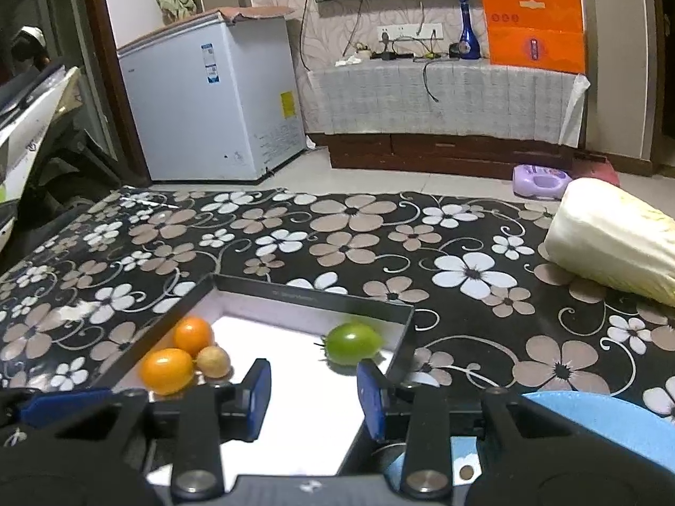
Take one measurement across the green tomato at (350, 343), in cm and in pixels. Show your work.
Real size ≈ 3.7 cm
Edge pixels: (325, 354), (377, 332)
Size in the image = √((377 − 325)² + (354 − 332)²) = 56 px
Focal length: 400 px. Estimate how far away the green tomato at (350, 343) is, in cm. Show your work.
Depth = focal length × real size / size in the image = 400 × 3.7 / 56 = 26.4 cm
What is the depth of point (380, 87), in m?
1.560
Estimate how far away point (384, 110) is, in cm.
162.3
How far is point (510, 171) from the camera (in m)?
1.504
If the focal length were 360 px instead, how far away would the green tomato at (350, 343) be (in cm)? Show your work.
Depth = focal length × real size / size in the image = 360 × 3.7 / 56 = 23.8 cm
